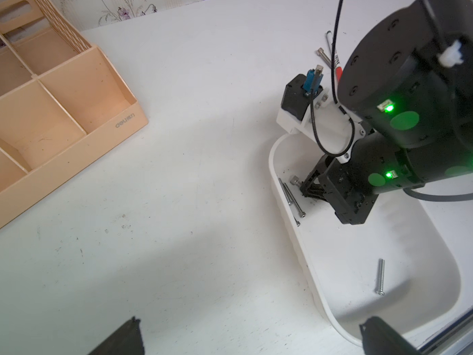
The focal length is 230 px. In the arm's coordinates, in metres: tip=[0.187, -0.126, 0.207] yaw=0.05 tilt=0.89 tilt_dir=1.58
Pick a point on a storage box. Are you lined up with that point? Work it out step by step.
Storage box: at (49, 105)
Where the gripper would land if lowered vertically: (247, 314)
Gap right in the image ≈ -0.266 m
Gap up in the image ≈ 0.236 m
Image right, in the arm's axes = (cos(yaw), sin(yaw)) = (cos(0.05), sin(0.05)) = (0.999, 0.050)
Image up, in the arm's axes = (-sin(yaw), cos(yaw)) = (-0.050, 0.999)
Move = gap right × image right + gap up × image up = -0.266 × (0.999, 0.050) + 0.236 × (-0.050, 0.999) = (-0.278, 0.222) m
Goal = tip + move = (0.187, -0.126) + (-0.278, 0.222) = (-0.091, 0.096) m
Distance to move = √((-0.278)² + 0.222²) = 0.356 m
Lined up (within 0.02 m)? 0.356 ≥ 0.02, so no
